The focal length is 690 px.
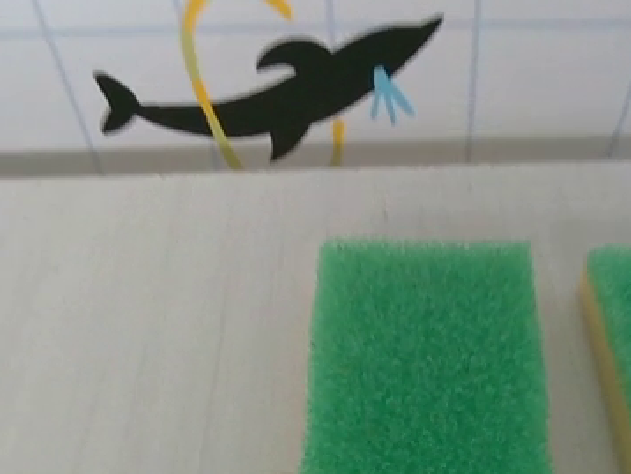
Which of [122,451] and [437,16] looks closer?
[122,451]

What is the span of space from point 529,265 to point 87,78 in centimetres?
24.6

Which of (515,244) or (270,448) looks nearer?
(270,448)

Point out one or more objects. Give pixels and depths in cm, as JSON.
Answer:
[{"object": "top board", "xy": [62, 406], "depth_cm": 20.8}]

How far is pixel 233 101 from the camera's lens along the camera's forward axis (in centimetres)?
36.2

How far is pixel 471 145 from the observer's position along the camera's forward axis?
1.218 feet

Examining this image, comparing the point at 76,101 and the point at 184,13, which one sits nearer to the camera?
the point at 184,13

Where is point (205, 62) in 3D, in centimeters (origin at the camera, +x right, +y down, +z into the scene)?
(-5.3, -8.4, 34.8)

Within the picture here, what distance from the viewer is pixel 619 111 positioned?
0.35 m

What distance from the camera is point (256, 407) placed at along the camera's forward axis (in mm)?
202

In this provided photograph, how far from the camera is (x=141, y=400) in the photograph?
207mm

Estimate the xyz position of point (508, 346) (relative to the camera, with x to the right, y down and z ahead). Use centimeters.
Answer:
(5.4, 3.1, 18.9)

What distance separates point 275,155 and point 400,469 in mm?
244

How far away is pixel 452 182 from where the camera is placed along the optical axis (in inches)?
10.80

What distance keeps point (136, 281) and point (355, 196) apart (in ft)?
0.29

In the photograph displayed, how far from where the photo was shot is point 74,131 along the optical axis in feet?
1.24

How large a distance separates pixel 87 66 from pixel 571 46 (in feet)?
0.77

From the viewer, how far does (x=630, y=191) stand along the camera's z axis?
264 millimetres
